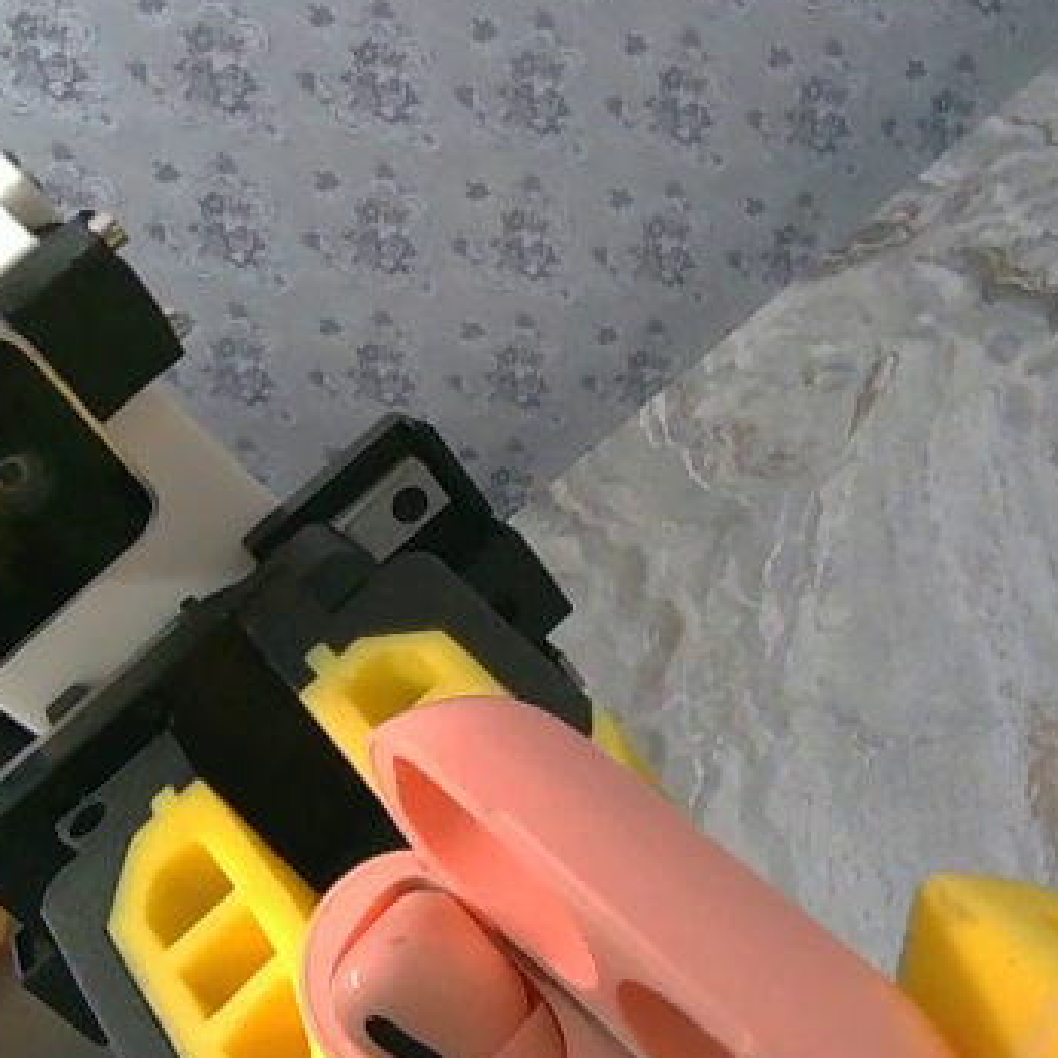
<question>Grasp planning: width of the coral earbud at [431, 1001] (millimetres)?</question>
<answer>~13 mm.</answer>
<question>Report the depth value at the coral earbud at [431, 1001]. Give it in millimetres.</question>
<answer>~91 mm.</answer>
